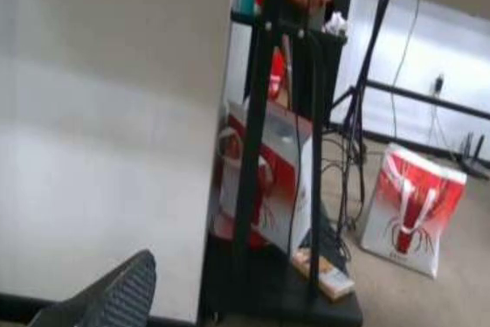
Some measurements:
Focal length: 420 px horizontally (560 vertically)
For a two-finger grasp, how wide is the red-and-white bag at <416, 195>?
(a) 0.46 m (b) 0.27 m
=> (b)
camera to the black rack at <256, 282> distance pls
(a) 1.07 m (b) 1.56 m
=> (a)
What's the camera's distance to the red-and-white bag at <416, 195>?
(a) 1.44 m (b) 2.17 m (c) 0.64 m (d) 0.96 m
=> (a)
